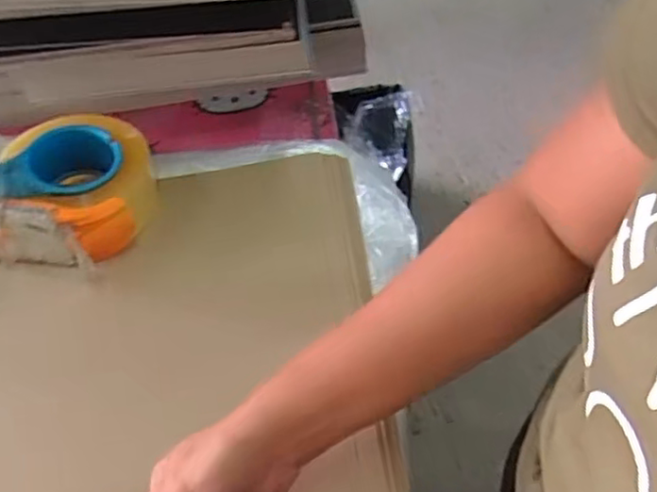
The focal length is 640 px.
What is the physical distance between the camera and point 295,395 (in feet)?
1.201

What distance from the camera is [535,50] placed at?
6.810 feet

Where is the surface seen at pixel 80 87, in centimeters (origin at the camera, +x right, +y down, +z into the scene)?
(-21.8, -14.0, 54.7)

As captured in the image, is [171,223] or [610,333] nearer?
[610,333]

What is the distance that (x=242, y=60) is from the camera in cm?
54.4

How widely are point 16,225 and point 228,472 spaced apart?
0.267 m

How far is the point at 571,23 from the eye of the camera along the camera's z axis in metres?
2.137

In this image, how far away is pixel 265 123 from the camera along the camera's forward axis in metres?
0.622

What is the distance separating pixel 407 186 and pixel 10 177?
31.35 inches

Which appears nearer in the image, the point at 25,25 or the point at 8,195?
the point at 8,195

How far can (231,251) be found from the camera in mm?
554

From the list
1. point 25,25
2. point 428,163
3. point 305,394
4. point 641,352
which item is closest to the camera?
point 641,352

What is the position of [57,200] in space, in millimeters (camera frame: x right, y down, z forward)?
(-213, -36, 488)

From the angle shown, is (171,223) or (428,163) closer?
(171,223)

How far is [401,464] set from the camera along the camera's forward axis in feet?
1.485

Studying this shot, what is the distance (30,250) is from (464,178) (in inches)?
50.42

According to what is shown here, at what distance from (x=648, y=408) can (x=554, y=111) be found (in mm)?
1715

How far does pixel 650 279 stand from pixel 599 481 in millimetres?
91

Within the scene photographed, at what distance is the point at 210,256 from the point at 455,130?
4.261 ft

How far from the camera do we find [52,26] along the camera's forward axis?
529mm

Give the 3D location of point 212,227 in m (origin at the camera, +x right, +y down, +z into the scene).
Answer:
(-0.102, -0.016, 0.556)

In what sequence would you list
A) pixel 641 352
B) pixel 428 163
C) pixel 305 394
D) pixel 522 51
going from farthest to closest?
pixel 522 51 > pixel 428 163 > pixel 305 394 > pixel 641 352

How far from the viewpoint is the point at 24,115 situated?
2.061ft
